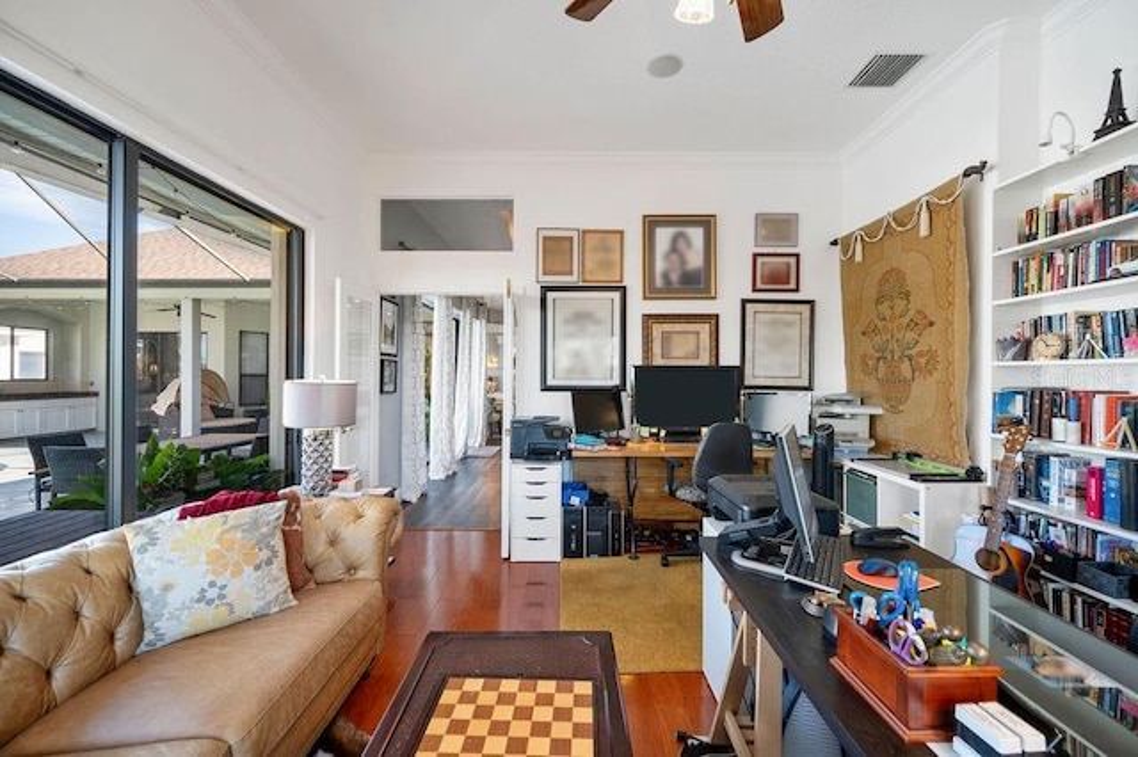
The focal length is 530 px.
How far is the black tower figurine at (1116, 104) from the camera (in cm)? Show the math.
Endpoints: (1117, 67), (1096, 140)
True size ~ 31.9 cm
Size in the image = sqrt((1117 - 1096)**2 + (140 - 67)**2) = 76 px
Depth = focal length * true size / size in the image = 530 * 31.9 / 76 = 222.5 cm
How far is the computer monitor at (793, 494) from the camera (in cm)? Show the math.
Endpoints: (782, 430), (810, 564)
True size ~ 36.6 cm
Size in the image = sqrt((810 - 782)**2 + (564 - 430)**2) = 137 px
Depth = focal length * true size / size in the image = 530 * 36.6 / 137 = 141.6 cm
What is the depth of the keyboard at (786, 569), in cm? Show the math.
Endpoints: (731, 553), (844, 575)
True size ~ 32.1 cm
Size in the image = sqrt((844 - 731)**2 + (575 - 553)**2) = 115 px
Depth = focal length * true size / size in the image = 530 * 32.1 / 115 = 147.9 cm
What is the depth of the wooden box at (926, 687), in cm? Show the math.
Endpoints: (835, 636), (997, 697)
True size ~ 26.9 cm
Size in the image = sqrt((997 - 835)**2 + (697 - 636)**2) = 173 px
Depth = focal length * true size / size in the image = 530 * 26.9 / 173 = 82.4 cm
